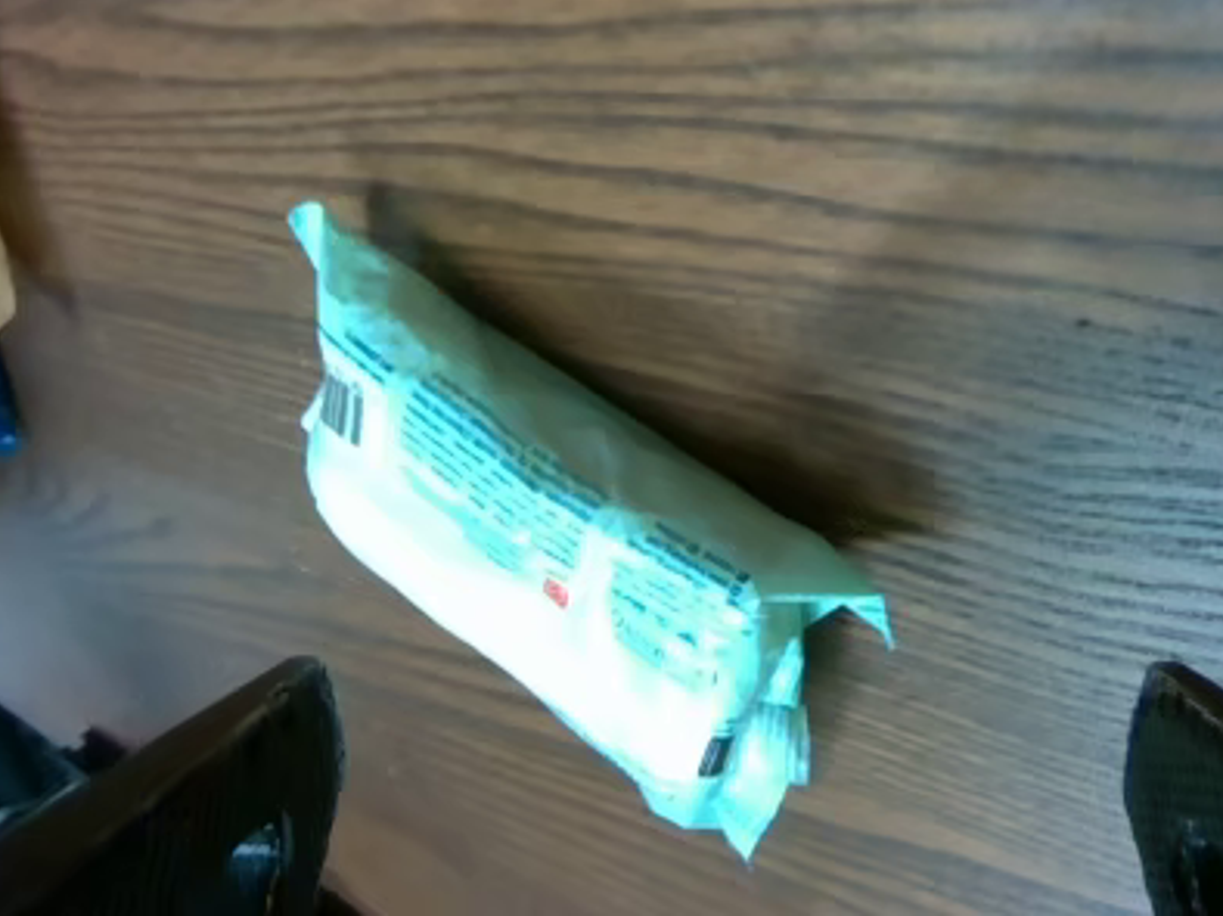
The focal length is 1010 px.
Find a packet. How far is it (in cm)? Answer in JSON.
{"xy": [566, 541], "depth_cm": 15.8}
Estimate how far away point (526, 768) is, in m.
0.276
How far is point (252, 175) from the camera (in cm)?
22.5
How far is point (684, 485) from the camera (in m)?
0.162
